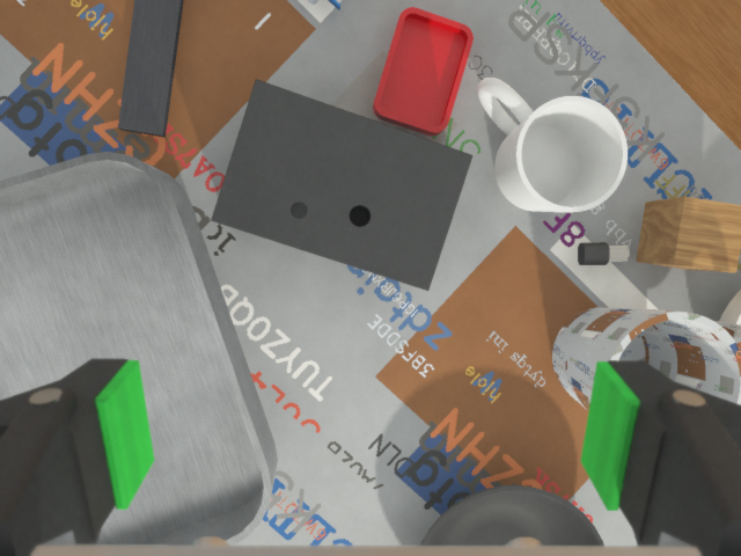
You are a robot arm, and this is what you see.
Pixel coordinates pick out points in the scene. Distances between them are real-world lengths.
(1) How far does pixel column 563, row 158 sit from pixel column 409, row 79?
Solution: 12.3 centimetres
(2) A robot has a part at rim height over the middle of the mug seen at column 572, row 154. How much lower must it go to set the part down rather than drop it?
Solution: 5.1 centimetres
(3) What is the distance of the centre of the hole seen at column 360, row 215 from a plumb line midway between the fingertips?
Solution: 5.4 centimetres
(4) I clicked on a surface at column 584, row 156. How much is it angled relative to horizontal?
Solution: 84°
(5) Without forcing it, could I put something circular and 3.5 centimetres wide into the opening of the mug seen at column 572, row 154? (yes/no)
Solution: yes
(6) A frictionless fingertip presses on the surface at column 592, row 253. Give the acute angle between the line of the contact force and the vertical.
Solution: 2°
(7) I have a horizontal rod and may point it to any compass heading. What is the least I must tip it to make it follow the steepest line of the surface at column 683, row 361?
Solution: 85°
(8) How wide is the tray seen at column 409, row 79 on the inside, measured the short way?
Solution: 4.5 centimetres
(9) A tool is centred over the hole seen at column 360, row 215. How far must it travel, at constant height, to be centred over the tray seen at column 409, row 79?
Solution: 11.2 centimetres
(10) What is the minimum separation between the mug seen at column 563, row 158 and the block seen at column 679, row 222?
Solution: 5.1 centimetres
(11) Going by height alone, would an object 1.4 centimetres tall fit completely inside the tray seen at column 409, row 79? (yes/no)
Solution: no
